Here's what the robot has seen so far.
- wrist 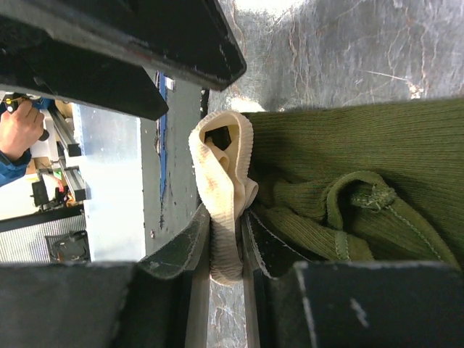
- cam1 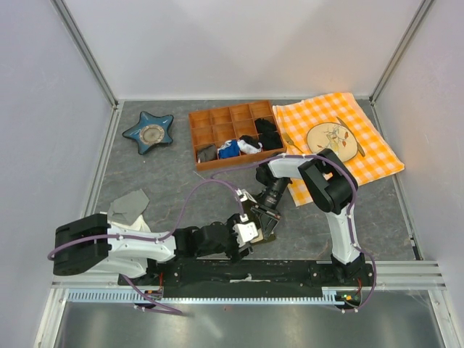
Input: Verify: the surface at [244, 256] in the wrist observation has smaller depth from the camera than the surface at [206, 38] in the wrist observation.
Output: No
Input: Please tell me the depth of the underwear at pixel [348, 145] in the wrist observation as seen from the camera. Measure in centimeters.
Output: 10.6 centimeters.
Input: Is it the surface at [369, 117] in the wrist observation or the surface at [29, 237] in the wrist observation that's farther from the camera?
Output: The surface at [29, 237] in the wrist observation is more distant.
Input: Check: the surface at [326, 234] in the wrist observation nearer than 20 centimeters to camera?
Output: Yes
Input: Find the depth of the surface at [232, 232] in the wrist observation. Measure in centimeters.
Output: Somewhere near 11.5 centimeters.
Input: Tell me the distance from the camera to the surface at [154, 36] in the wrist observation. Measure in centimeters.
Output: I'd say 7.2 centimeters.
